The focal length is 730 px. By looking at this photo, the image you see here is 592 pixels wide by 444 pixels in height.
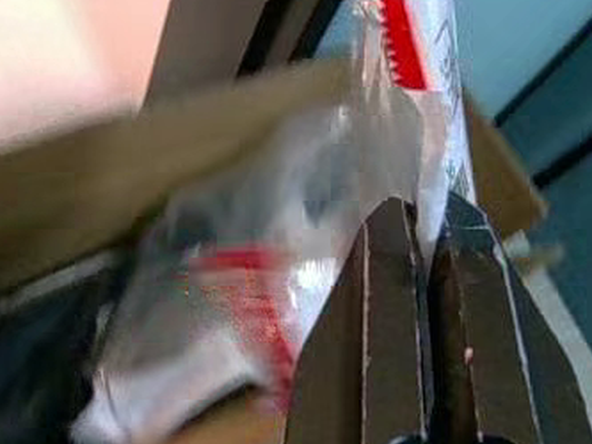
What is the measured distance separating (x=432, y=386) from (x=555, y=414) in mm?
13

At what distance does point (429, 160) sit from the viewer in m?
0.087

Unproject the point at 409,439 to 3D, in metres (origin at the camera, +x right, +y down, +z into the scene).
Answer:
(0.010, 0.019, 0.066)

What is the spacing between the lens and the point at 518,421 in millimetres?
67

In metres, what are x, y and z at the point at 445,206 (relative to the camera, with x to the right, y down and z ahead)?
(0.018, -0.002, 0.088)

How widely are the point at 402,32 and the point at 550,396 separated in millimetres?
44

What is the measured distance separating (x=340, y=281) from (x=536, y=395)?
0.083 ft

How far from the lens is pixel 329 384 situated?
7.4 cm

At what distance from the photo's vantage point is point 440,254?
85 millimetres

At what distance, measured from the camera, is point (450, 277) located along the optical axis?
8.1cm

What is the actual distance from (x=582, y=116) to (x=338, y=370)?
847 millimetres

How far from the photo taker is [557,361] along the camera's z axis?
2.89 inches

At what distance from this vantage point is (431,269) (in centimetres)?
8.6

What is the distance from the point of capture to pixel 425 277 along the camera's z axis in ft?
0.280

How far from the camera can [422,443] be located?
6.7cm

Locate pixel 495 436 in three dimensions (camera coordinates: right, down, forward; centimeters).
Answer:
(1.8, 1.9, 6.6)

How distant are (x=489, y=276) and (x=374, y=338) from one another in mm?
16
